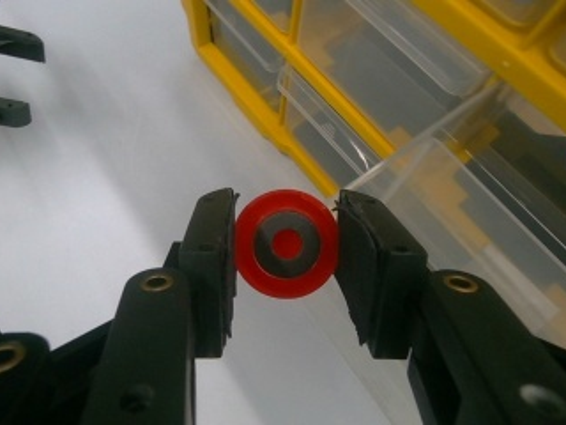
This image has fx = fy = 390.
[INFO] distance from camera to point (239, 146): 37 cm
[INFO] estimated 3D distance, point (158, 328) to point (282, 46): 25 cm
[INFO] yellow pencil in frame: No
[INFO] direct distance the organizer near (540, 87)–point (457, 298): 11 cm
